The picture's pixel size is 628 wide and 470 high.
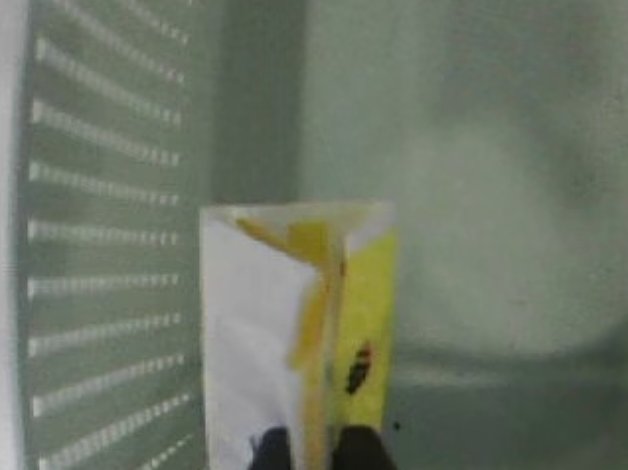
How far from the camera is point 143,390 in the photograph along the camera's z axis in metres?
0.233

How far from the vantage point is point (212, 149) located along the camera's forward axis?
0.873 ft

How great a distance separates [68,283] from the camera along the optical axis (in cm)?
20.4

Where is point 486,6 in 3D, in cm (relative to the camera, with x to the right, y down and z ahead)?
(4.6, -6.1, 26.0)

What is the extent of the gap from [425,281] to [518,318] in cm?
2.6

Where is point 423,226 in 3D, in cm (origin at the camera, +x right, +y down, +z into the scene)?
(2.9, -0.2, 26.0)

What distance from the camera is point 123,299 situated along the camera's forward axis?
9.02 inches

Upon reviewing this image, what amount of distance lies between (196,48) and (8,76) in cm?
5.5

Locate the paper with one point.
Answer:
[301,336]

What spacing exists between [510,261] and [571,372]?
0.108ft

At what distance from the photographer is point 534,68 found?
258 millimetres

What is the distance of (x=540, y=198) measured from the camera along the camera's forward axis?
256 mm

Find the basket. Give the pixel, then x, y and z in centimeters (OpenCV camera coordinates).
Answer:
(143,314), at (-4.2, 2.0, 23.9)

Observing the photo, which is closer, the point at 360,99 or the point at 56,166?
the point at 56,166

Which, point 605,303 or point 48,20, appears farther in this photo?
point 605,303

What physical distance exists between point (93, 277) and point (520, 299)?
0.111 meters

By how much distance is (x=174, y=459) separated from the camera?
0.233m

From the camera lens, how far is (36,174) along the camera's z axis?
0.633ft
